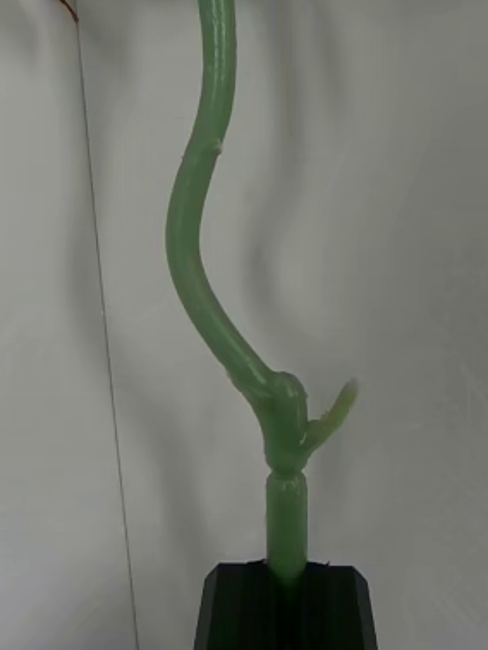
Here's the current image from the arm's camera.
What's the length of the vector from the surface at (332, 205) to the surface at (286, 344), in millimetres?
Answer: About 27 mm apart.
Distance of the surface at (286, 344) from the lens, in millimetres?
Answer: Around 122 mm.
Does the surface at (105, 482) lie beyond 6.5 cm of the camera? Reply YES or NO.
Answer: YES.
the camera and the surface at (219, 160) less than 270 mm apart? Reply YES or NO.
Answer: YES.
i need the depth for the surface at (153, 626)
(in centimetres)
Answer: Roughly 12.2 cm.
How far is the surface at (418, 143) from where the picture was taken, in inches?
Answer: It's about 4.9 in away.
